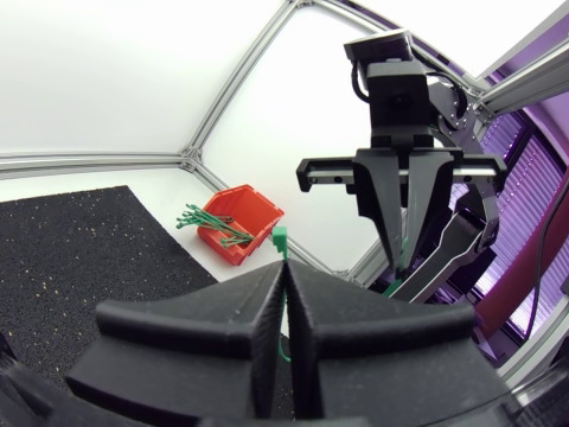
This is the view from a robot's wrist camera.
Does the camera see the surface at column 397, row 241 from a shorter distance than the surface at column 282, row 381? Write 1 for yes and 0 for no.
1
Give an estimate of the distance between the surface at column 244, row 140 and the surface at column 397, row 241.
roughly 82.2 cm
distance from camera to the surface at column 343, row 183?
roughly 20.3 cm
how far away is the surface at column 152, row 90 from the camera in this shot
roughly 60.2 cm
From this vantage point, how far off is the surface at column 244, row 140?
roughly 88.5 cm
